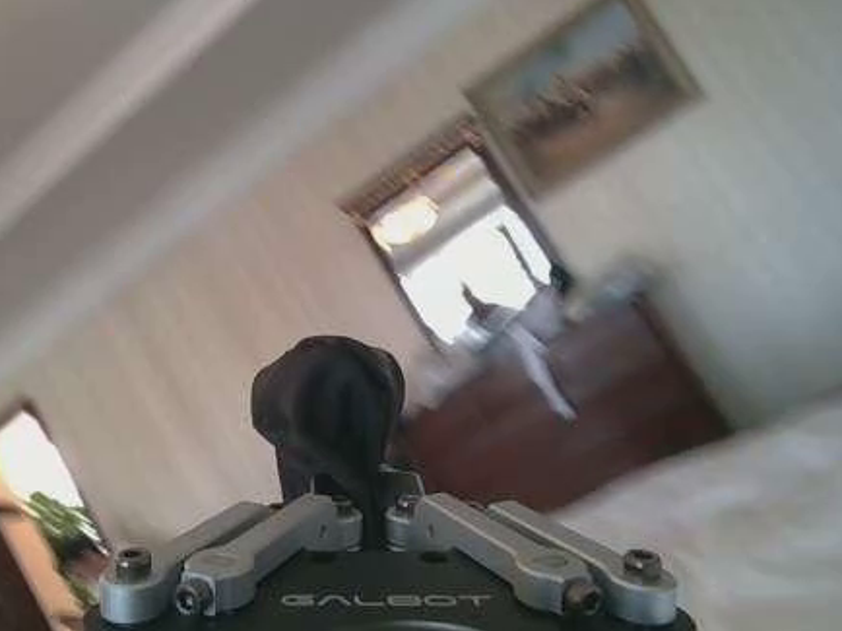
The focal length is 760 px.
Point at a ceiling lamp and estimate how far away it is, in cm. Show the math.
Location: (416, 216)
Opposite edges: (378, 241), (434, 203)
Apparent span = sqrt((434 - 378)^2 + (241 - 203)^2) = 68 px
Real span ≈ 31.7 cm
Depth = focal length * real span / apparent span = 760 * 31.7 / 68 = 354.3 cm
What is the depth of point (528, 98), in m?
3.347
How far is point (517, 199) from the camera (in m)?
3.387
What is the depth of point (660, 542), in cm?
106.3
